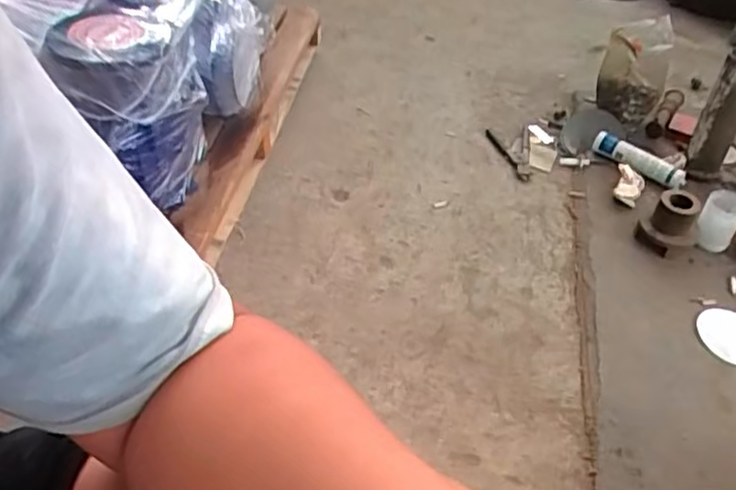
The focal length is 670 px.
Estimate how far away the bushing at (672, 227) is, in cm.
129.2
